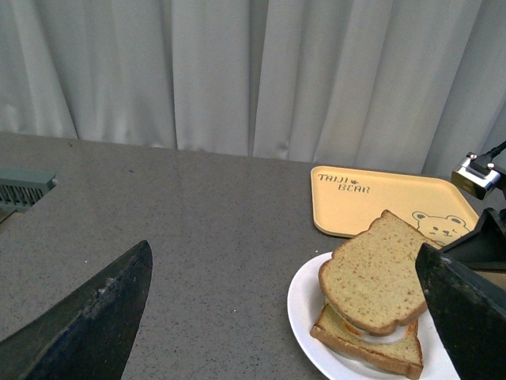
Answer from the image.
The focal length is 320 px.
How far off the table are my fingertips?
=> 27 centimeters.
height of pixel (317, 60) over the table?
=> 23 centimeters.
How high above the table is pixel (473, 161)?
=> 20 centimeters.
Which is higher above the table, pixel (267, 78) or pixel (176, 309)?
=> Pixel (267, 78).
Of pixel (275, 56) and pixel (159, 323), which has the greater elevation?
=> Pixel (275, 56).
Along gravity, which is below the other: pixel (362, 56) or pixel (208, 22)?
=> Pixel (362, 56).
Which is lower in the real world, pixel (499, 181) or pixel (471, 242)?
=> Pixel (471, 242).
